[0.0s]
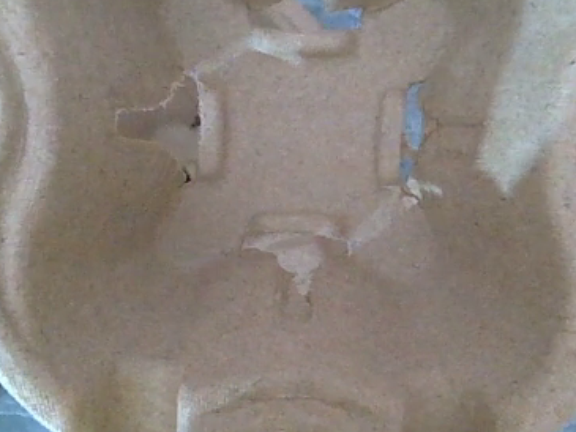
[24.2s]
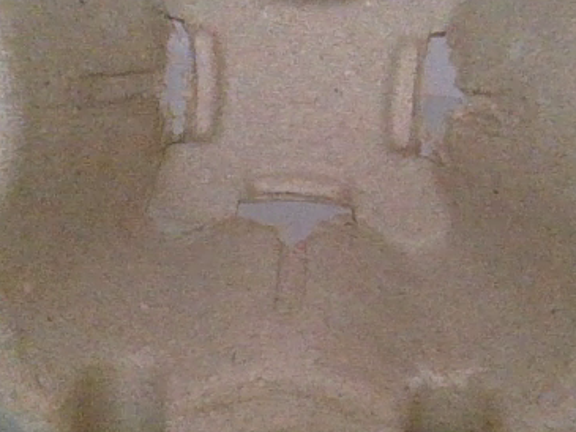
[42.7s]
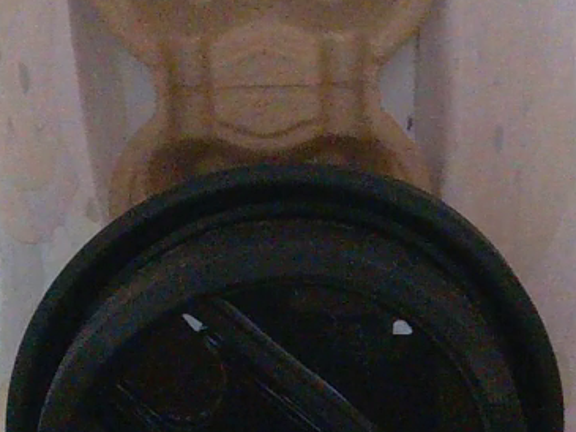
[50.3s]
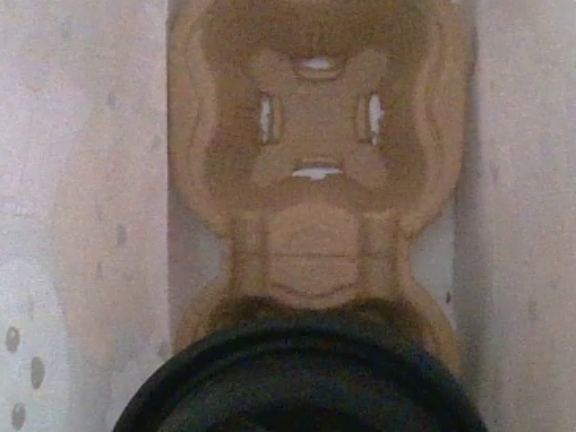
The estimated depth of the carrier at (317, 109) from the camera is 250 mm.
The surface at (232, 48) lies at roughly 234 mm from the camera.
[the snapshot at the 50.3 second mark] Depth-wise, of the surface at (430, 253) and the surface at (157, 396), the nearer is the surface at (157, 396).
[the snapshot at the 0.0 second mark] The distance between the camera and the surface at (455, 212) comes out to 112 mm.
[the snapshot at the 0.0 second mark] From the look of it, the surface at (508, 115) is 96 mm from the camera.
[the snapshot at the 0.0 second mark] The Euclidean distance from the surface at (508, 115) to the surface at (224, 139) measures 54 mm.
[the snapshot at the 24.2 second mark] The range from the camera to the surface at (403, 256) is 110 mm.
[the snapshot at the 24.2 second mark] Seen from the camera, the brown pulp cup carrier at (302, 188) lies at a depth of 115 mm.
